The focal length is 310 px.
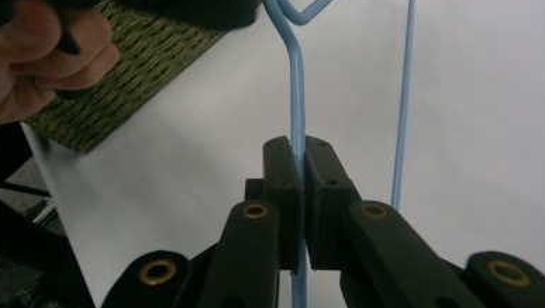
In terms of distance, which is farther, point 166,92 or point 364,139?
point 166,92

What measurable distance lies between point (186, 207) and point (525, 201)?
236 mm

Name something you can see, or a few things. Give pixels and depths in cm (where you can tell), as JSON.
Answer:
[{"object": "hanger", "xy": [296, 79]}, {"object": "basket", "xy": [144, 56], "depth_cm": 29.5}]

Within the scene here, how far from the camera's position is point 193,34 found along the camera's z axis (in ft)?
1.024

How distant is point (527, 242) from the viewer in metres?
0.181

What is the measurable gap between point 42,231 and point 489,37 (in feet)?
1.923

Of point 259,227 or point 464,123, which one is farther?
point 464,123

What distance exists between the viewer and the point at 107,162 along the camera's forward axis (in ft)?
0.988

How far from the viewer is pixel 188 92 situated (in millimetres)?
312

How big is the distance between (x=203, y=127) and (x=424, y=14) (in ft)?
0.733

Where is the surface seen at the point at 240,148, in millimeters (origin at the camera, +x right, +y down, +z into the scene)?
(-28, -5, 265)

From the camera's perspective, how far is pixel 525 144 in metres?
0.203

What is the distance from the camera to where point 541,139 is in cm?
20.2

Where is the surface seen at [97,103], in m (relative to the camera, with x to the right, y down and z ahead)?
(-0.171, -0.050, 0.293)

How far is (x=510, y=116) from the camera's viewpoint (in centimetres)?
21.3

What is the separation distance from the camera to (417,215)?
20.3 cm

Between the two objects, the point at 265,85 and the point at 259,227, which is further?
the point at 265,85

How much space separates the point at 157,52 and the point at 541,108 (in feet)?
1.047
